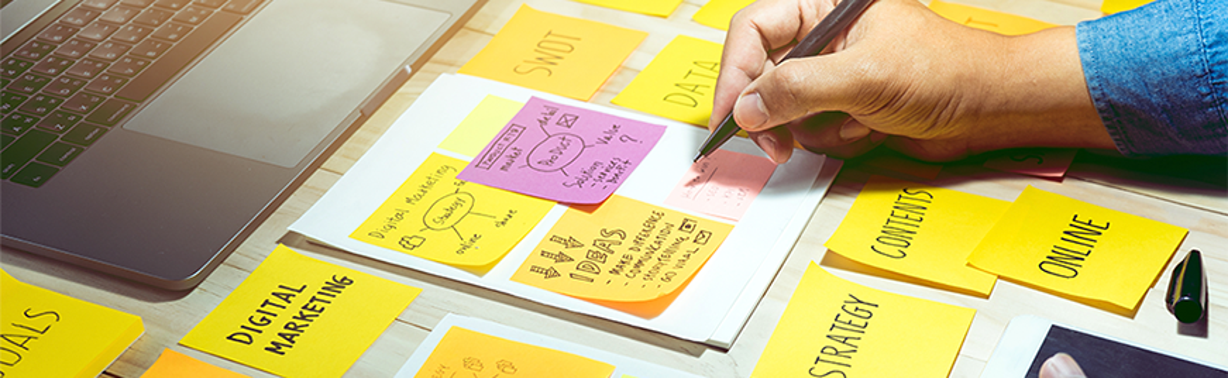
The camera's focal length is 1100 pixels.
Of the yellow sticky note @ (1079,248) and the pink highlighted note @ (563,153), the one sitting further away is the pink highlighted note.
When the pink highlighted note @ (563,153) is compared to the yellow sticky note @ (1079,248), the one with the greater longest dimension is the pink highlighted note.
